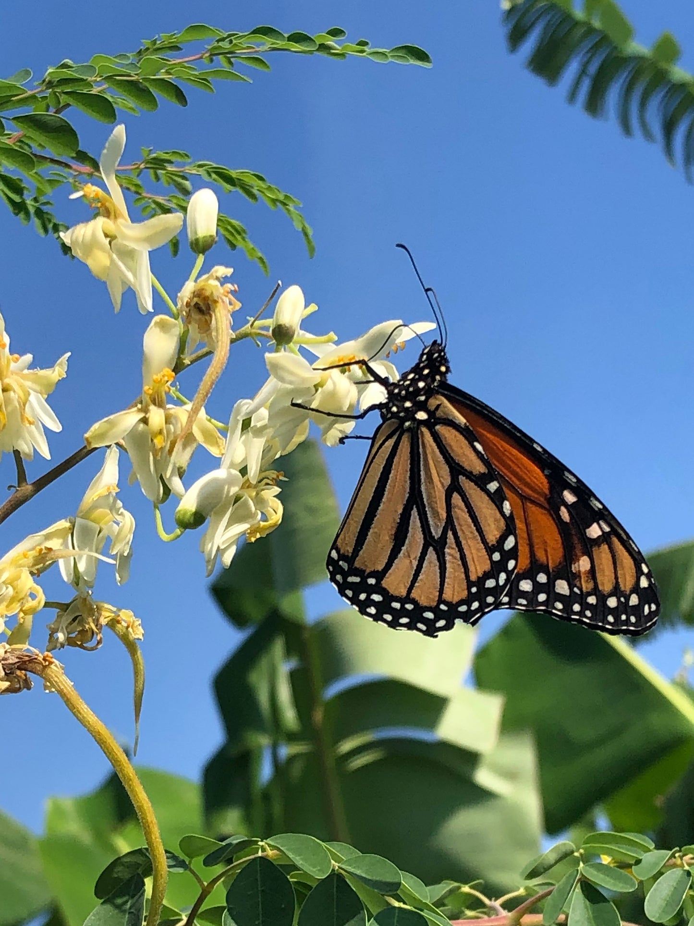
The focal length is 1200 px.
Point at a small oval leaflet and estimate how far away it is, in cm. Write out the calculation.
Location: (303, 853)
Edges: (272, 836), (331, 869)
Span in pixels = sqrt((331 - 272)^2 + (869 - 836)^2) = 68 px
Actual span: about 1.1 cm
Distance = focal length * actual span / span in pixels = 1200 * 1.1 / 68 = 19.4 cm
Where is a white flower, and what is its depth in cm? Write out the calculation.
Location: (156, 420)
Edges: (154, 500), (158, 315)
Span in pixels = sqrt((158 - 154)^2 + (500 - 315)^2) = 185 px
Actual span: about 3.1 cm
Distance = focal length * actual span / span in pixels = 1200 * 3.1 / 185 = 20.1 cm
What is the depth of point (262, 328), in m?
0.21
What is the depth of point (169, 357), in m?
0.20
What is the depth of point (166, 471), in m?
0.20
